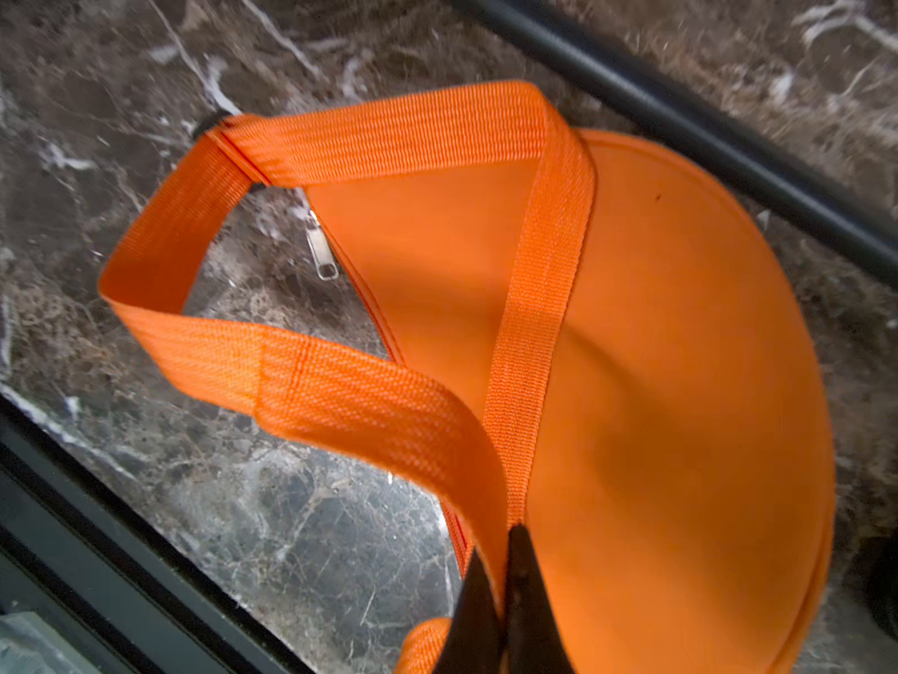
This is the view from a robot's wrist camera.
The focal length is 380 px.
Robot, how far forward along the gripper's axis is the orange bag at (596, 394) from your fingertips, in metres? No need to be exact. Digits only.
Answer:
0.06
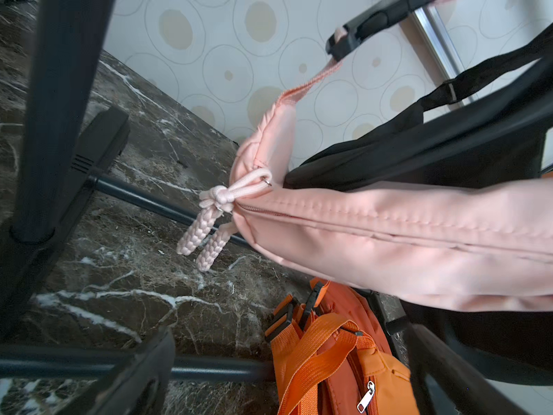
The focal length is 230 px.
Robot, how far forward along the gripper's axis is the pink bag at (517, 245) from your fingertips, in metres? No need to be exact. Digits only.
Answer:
0.02
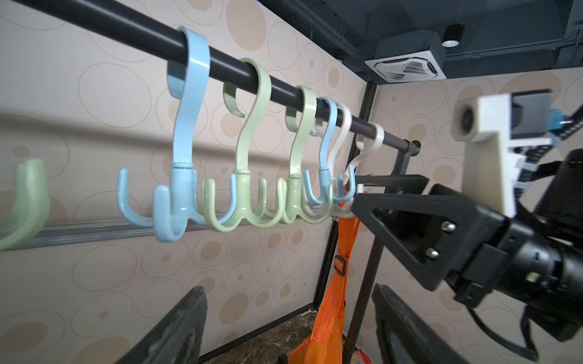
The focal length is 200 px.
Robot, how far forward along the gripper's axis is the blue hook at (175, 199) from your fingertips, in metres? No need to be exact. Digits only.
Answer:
0.04
